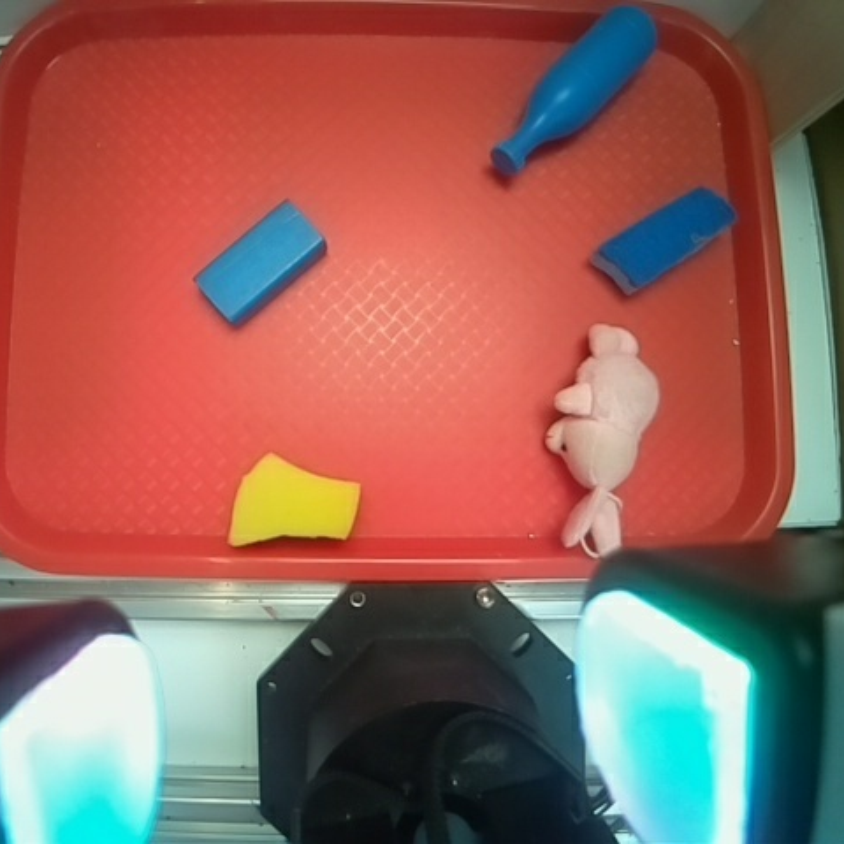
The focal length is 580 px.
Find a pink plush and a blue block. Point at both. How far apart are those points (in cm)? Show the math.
Pink plush: pixel (605, 424), depth ≈ 26.1 cm
Blue block: pixel (259, 262), depth ≈ 28.5 cm
Offset in the image plane ≈ 18.1 cm
Depth offset = 28.5 - 26.1 = 2.4 cm
Total distance = sqrt(offset in the image plane^2 + depth offset^2) = sqrt(18.1^2 + 2.4^2) = 18.3 cm
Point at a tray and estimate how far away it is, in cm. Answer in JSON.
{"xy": [370, 547], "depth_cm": 27.9}
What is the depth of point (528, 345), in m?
0.296
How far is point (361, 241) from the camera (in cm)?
29.8
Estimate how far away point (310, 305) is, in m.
0.295
